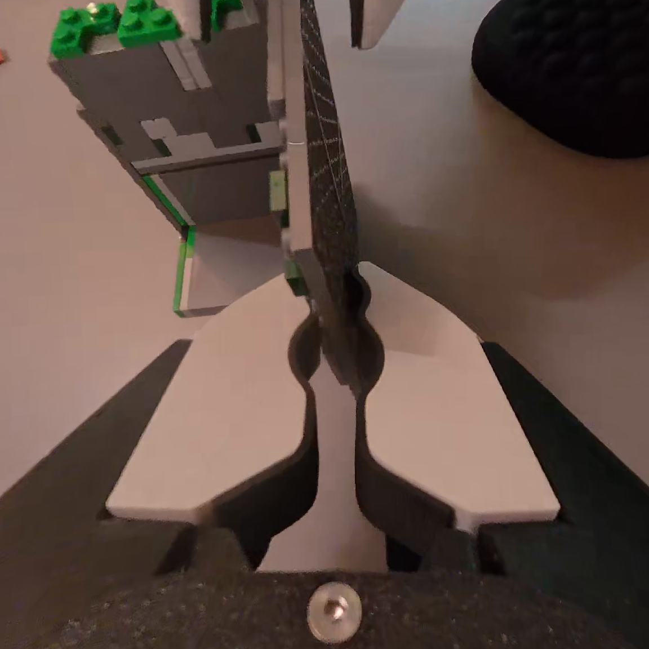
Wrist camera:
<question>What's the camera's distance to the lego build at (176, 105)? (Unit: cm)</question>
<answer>roughly 13.9 cm</answer>
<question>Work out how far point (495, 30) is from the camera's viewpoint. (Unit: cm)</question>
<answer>roughly 22.8 cm</answer>
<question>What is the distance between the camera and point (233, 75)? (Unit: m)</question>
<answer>roughly 0.129 m</answer>
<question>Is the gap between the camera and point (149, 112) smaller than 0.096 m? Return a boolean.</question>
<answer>false</answer>
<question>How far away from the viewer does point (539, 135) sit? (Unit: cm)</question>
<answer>roughly 21.9 cm</answer>
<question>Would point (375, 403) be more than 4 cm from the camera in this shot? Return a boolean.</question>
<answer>true</answer>
